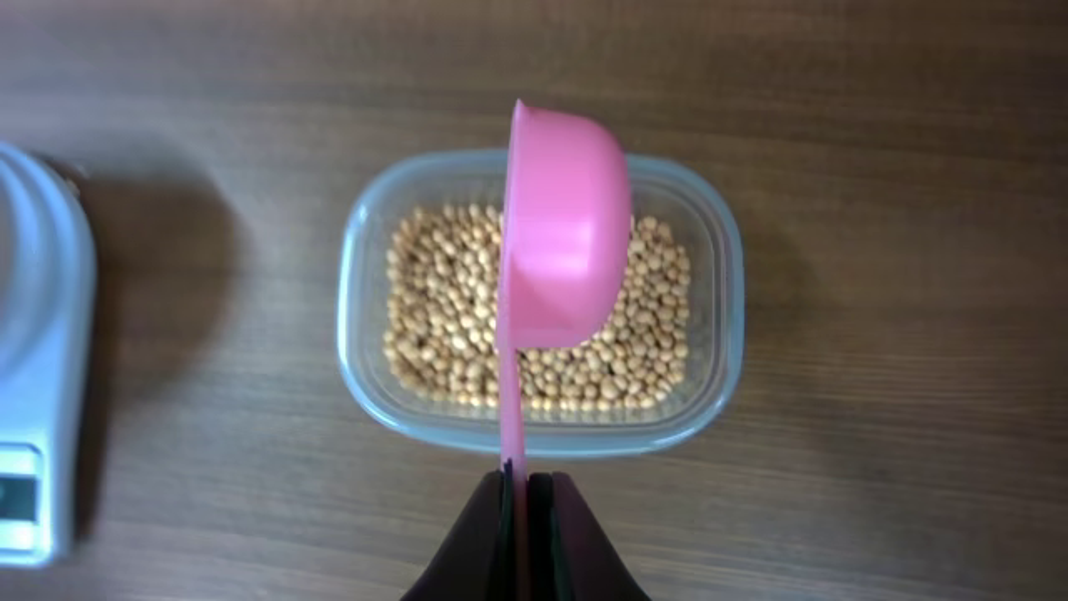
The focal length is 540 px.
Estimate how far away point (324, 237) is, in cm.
29.4
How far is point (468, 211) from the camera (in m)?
0.241
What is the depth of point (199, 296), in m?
0.294
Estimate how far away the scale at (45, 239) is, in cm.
27.7
